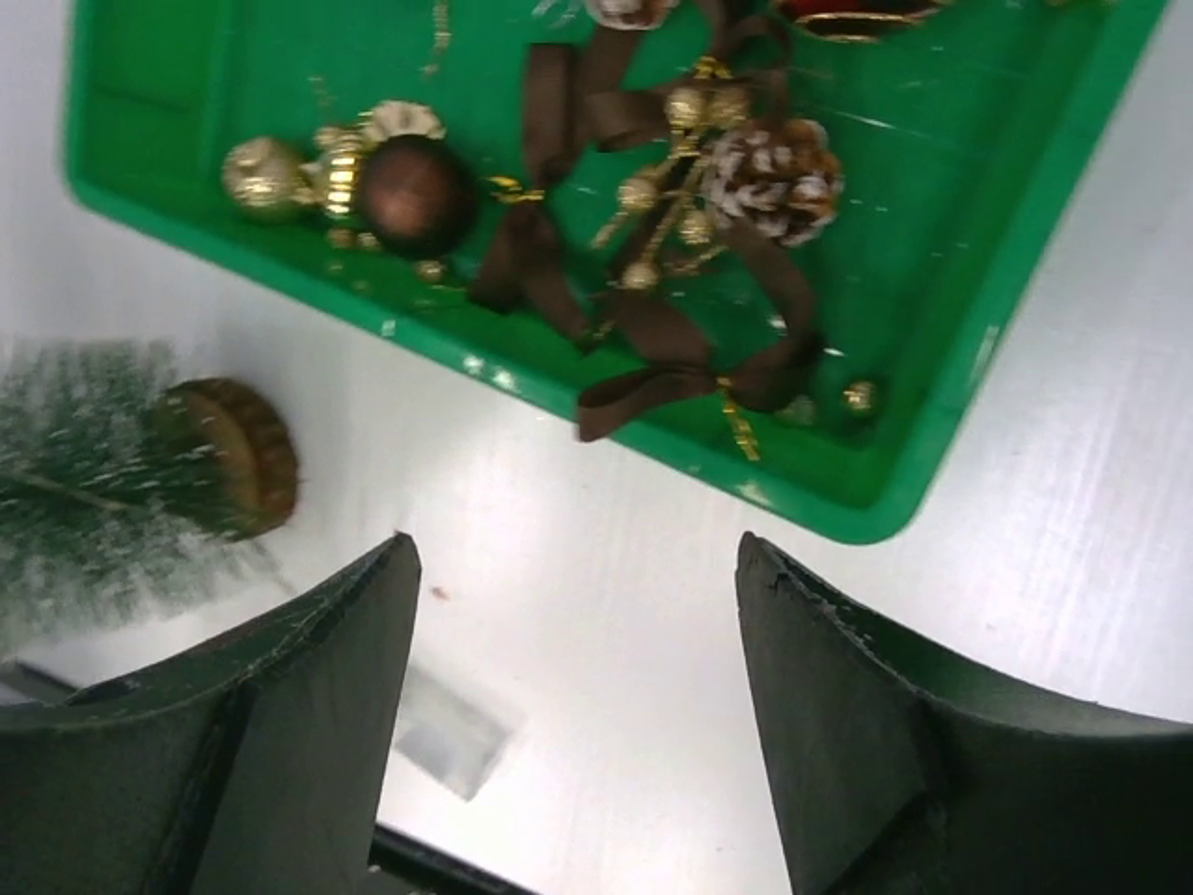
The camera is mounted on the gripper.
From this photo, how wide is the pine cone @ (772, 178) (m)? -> 0.041 m.
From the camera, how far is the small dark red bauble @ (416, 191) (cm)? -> 27.5 cm.
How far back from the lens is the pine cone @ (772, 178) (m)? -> 0.227 m.
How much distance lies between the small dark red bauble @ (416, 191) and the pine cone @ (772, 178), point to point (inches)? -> 5.2 in.
